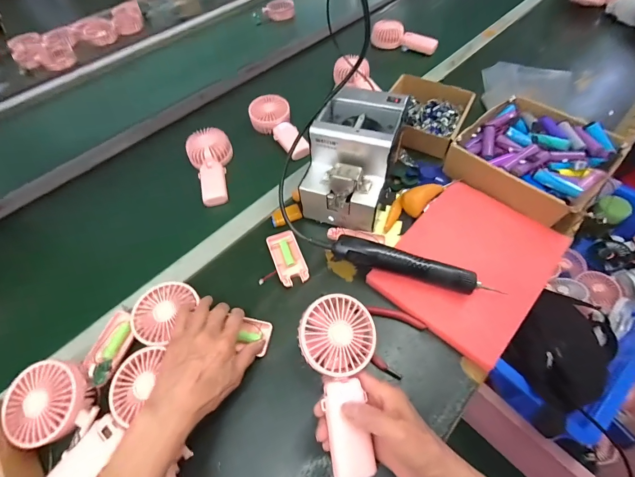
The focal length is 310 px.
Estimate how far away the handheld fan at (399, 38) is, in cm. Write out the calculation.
Edges: (371, 32), (438, 41)
Physical size ≈ 18.5 cm
Size in pixels = √((438 - 371)² + (41 - 32)²) = 68 px
Distance = focal length × physical size / size in pixels = 310 × 18.5 / 68 = 84.3 cm
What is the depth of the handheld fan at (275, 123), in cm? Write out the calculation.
Edges: (262, 95), (295, 160)
Physical size ≈ 15.7 cm
Size in pixels = √((295 - 262)² + (160 - 95)²) = 73 px
Distance = focal length × physical size / size in pixels = 310 × 15.7 / 73 = 66.7 cm
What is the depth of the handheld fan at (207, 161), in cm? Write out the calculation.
Edges: (200, 129), (225, 203)
Physical size ≈ 15.5 cm
Size in pixels = √((225 - 200)² + (203 - 129)²) = 78 px
Distance = focal length × physical size / size in pixels = 310 × 15.5 / 78 = 61.6 cm
